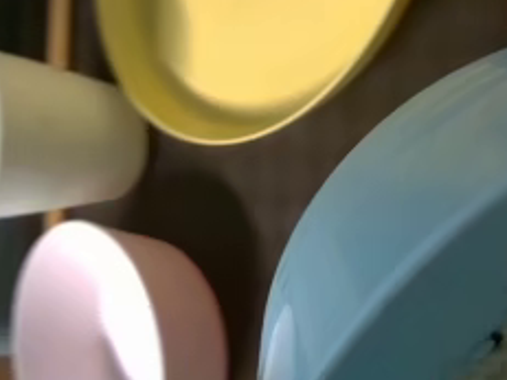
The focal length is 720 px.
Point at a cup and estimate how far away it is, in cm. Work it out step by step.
Location: (31, 130)
Edge pixels: (23, 58), (44, 210)
Apparent size = sqrt((44 - 23)^2 + (210 - 58)^2) = 153 px
Real size: about 6.9 cm
Depth = focal length * real size / apparent size = 720 * 6.9 / 153 = 32.5 cm
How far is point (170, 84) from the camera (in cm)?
33.0
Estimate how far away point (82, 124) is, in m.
0.323
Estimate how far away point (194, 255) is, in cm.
32.8
